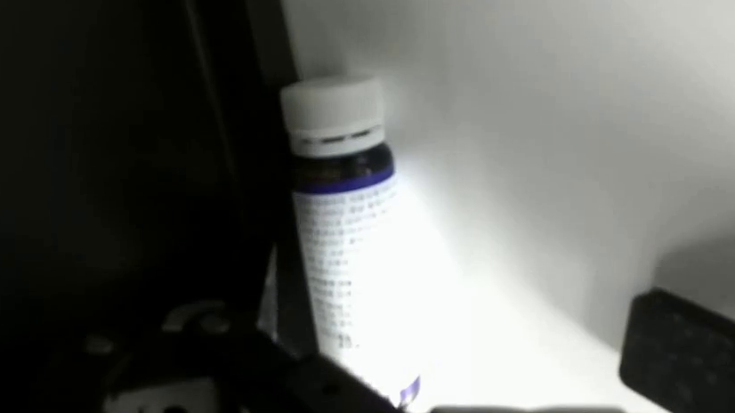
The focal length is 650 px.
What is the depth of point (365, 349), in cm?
15.9
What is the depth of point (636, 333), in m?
0.146
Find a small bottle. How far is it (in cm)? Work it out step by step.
Position in the image: (330, 105)
Edge pixels: (301, 249), (395, 238)
Span in the image = √((395 − 301)² + (249 − 238)²) = 95 px
Actual span ≈ 2.3 cm
Depth = focal length × actual span / span in the image = 650 × 2.3 / 95 = 15.7 cm
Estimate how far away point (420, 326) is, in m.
0.168
